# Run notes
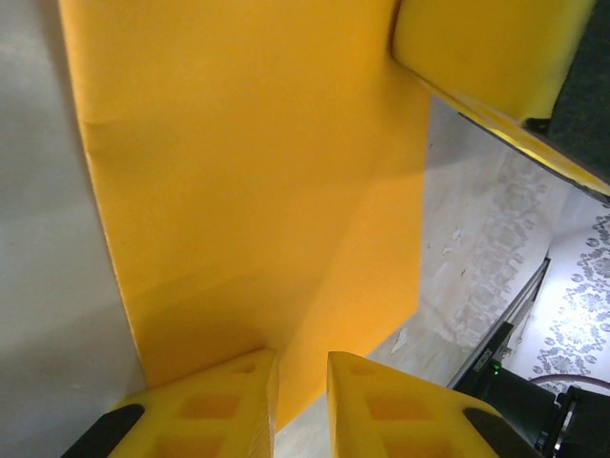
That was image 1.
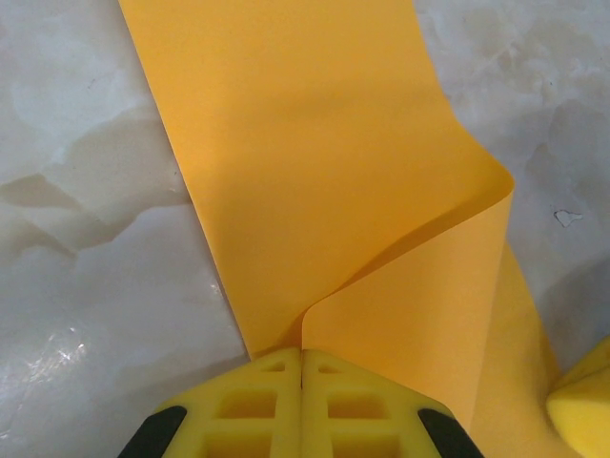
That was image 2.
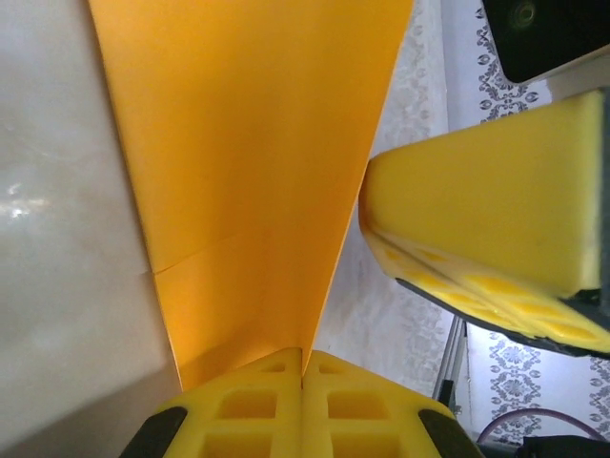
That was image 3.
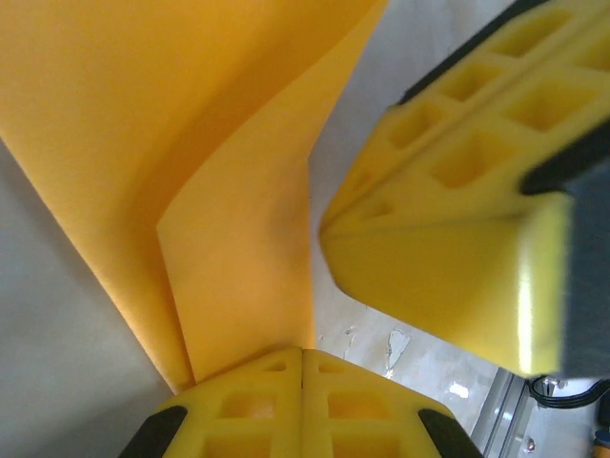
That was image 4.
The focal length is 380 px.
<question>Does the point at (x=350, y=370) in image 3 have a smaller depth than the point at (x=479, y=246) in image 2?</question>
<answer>yes</answer>
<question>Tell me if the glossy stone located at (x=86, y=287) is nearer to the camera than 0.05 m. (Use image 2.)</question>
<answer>no</answer>
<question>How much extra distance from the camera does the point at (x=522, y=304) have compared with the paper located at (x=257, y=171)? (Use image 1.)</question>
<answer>about 0.416 m</answer>
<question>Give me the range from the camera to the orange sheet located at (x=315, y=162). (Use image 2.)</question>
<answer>about 0.107 m</answer>
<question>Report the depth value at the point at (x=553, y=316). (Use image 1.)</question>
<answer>about 0.595 m</answer>
